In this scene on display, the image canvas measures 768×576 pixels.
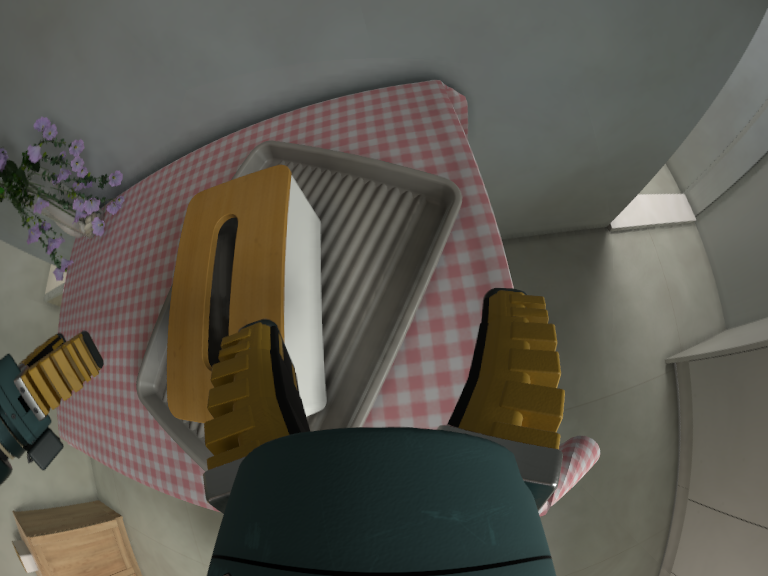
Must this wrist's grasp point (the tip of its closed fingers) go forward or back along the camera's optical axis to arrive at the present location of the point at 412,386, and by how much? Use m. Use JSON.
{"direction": "forward", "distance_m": 0.153}

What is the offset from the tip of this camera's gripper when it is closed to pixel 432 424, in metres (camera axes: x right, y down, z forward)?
(0.047, 0.107, 0.139)

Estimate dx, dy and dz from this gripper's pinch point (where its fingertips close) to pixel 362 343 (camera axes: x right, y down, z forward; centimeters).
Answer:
(-2.0, 3.2, 17.0)

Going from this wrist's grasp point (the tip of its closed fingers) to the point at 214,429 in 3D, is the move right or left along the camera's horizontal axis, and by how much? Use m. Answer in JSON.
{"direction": "left", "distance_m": 0.045}

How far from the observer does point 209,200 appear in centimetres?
24.7

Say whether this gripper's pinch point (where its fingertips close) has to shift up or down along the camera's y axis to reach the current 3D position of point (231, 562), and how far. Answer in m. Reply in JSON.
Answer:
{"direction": "down", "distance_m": 0.016}

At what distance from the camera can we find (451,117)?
0.353 metres

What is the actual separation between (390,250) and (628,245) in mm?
1264

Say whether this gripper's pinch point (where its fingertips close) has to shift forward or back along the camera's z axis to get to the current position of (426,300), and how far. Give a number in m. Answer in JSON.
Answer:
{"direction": "forward", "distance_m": 0.174}

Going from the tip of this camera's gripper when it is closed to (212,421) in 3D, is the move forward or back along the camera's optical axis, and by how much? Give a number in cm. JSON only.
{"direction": "back", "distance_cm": 5.0}

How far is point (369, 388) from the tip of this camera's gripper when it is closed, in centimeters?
14.7

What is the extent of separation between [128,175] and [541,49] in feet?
2.892

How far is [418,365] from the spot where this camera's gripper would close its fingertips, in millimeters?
169

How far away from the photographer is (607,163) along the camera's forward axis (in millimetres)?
608

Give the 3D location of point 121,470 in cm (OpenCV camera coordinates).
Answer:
(-45.1, 31.3, 28.4)

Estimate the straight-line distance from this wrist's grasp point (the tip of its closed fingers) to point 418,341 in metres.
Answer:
0.170

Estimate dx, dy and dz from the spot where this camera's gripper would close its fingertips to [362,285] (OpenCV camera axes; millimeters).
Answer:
(-21, -26, 184)

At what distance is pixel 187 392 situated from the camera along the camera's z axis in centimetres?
19.4

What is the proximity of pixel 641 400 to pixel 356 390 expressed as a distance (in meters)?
1.223

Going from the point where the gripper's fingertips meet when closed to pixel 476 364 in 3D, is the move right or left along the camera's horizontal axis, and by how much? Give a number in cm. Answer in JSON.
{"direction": "right", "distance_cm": 2.7}
